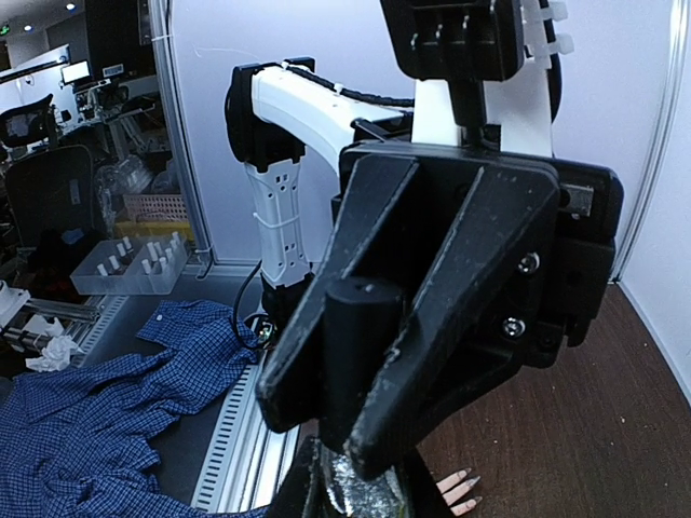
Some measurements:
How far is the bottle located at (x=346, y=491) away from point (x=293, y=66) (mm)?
~368 mm
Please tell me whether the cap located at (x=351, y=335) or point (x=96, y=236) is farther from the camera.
Point (x=96, y=236)
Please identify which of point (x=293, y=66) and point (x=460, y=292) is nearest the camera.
Point (x=460, y=292)
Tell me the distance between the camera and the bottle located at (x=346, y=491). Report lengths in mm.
~64 mm
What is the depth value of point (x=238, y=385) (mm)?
~556 mm
